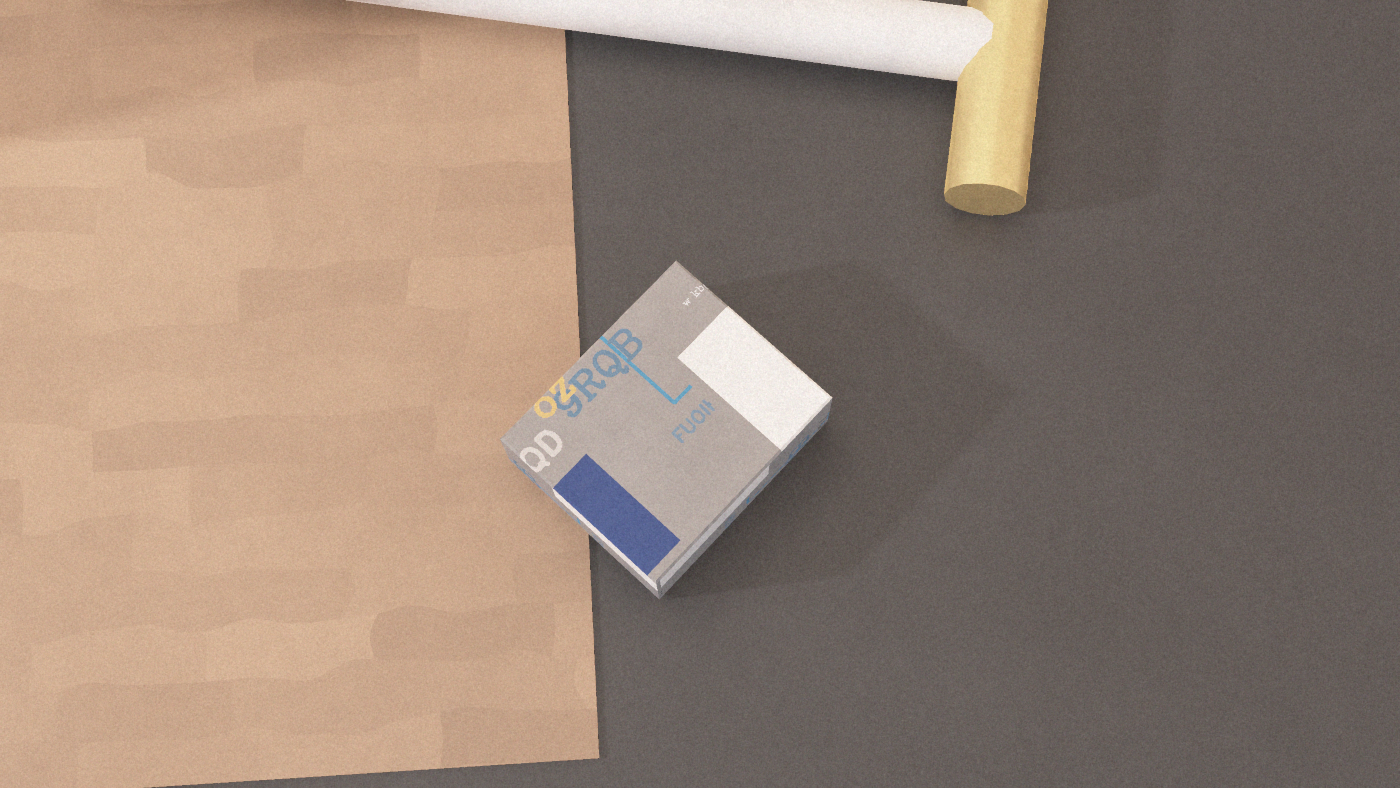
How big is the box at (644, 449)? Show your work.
True size: about 8.2 cm
Edge pixels: (576, 522), (756, 331)
Apparent size = sqrt((756 - 576)^2 + (522 - 331)^2) = 262 px
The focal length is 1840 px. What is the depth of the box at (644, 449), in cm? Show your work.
Distance = focal length * true size / apparent size = 1840 * 8.2 / 262 = 57.6 cm
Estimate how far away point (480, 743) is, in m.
0.574
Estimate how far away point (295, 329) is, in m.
0.611
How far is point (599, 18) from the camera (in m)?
0.620
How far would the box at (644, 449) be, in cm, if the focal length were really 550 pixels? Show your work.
Distance = focal length * true size / apparent size = 550 * 8.2 / 262 = 17.2 cm
